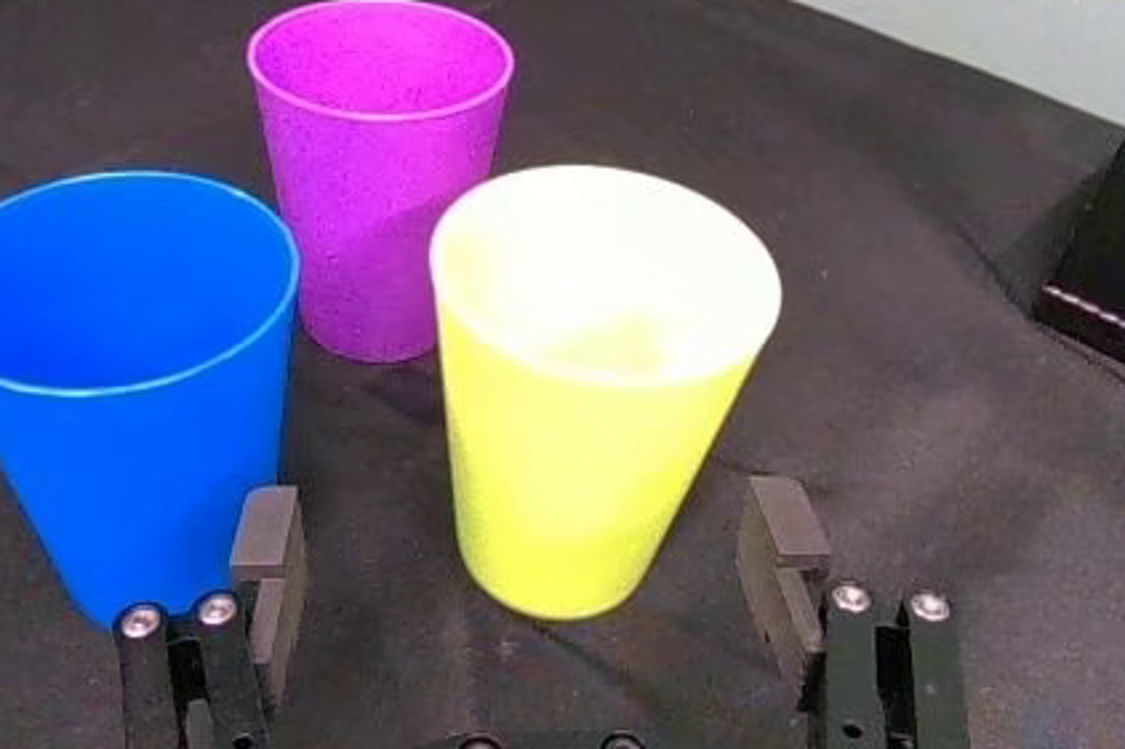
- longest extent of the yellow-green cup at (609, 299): 8.8 cm
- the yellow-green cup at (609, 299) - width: 5.5 cm
